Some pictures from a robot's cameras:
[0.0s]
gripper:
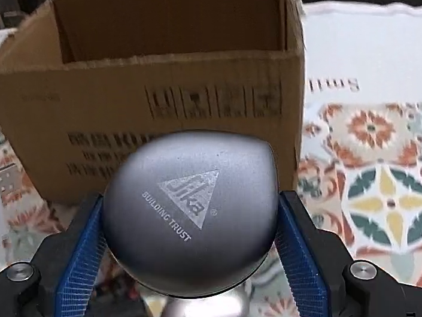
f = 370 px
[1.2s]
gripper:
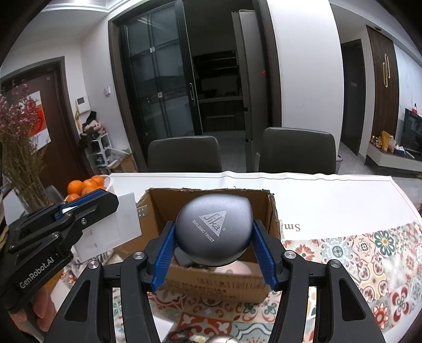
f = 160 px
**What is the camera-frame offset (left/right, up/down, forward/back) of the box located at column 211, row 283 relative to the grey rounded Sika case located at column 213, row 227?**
Left: 0.3 cm, down: 9.9 cm, forward: 7.6 cm.

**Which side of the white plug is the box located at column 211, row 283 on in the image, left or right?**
Right.

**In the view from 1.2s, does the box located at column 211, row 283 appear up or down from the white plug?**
Down.

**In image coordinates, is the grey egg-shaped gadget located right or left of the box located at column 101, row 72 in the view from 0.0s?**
Right.

